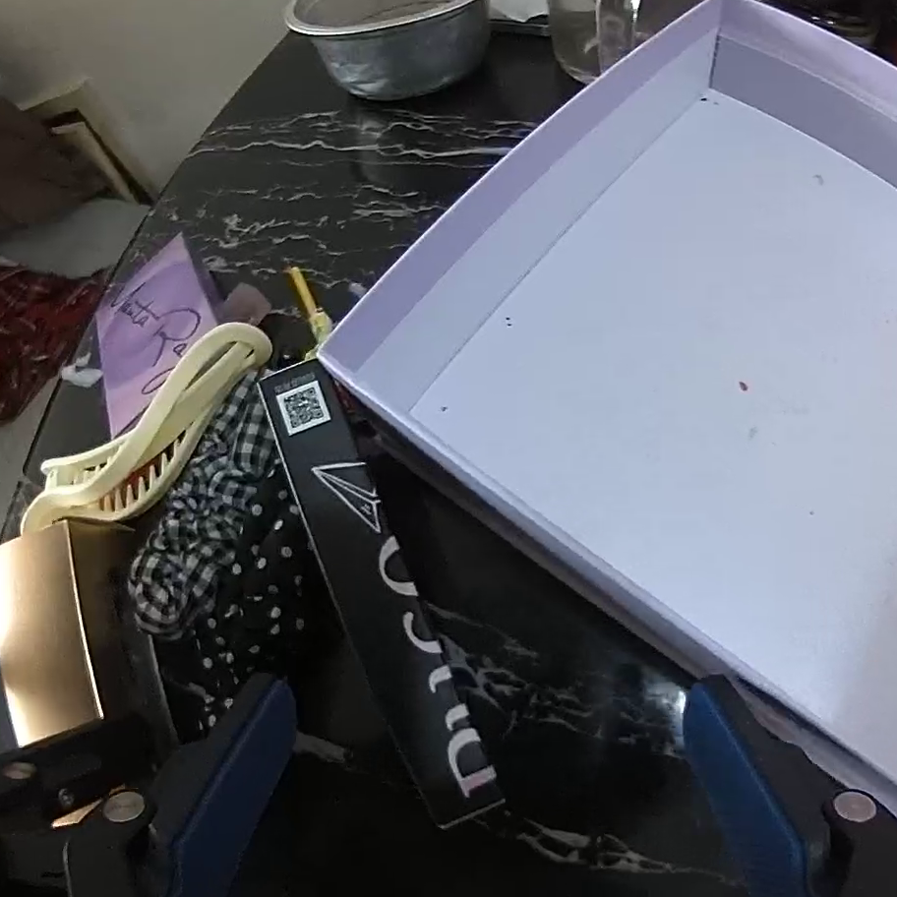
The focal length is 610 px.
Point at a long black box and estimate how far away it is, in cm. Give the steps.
Position in the image: (393, 592)
Edges: (337, 609), (410, 579)
Apparent size = sqrt((410 - 337)^2 + (609 - 579)^2) = 79 px
Actual size ≈ 1.9 cm
Depth = focal length * actual size / apparent size = 610 * 1.9 / 79 = 14.7 cm
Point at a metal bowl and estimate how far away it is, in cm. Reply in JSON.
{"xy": [393, 22], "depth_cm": 17.4}
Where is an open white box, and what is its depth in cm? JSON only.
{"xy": [749, 395], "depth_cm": 17.3}
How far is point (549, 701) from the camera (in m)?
0.16
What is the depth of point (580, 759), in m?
0.16
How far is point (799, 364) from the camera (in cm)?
17.3
